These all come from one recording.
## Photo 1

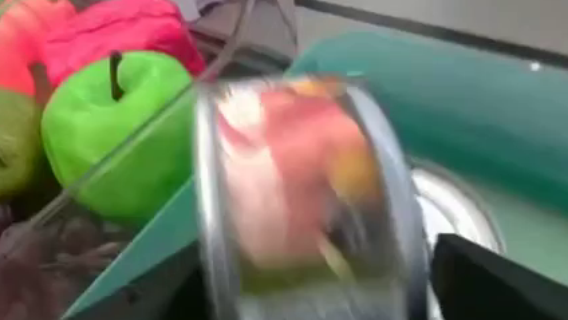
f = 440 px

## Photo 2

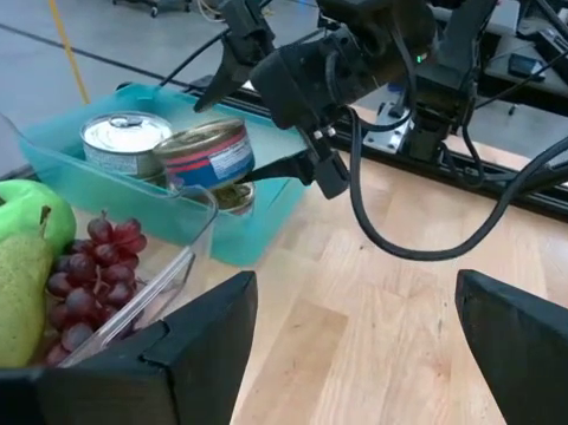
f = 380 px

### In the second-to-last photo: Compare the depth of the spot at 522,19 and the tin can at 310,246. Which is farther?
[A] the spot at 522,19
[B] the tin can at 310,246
A

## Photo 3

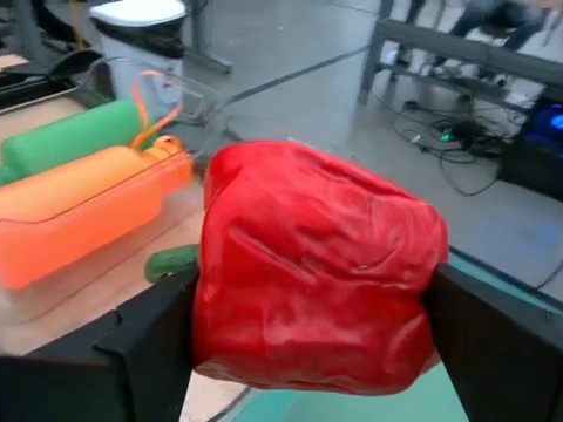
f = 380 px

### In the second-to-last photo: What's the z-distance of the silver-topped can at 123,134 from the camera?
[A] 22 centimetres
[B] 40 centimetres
B

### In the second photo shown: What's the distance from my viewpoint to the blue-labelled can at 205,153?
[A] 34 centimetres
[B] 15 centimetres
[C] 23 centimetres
A

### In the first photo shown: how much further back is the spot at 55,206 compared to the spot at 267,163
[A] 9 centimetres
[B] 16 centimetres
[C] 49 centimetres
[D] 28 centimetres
A

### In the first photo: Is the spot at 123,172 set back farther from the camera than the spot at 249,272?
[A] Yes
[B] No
A

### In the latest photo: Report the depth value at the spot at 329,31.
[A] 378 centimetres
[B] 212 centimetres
A

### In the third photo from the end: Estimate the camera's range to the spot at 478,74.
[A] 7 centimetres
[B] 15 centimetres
B

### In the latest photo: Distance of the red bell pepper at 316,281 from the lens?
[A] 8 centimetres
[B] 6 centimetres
A

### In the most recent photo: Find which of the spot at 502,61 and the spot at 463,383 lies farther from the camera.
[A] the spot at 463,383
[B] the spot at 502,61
B

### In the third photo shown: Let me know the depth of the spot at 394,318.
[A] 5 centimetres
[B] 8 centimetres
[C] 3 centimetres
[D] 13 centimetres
B

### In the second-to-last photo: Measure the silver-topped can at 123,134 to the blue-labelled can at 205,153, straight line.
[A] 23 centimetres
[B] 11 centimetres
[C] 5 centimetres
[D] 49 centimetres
B

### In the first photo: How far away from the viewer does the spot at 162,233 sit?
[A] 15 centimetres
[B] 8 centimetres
A

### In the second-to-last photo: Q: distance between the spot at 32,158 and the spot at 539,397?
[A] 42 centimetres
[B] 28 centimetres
A

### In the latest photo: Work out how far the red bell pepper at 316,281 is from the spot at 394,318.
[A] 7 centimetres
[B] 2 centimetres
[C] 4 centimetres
B

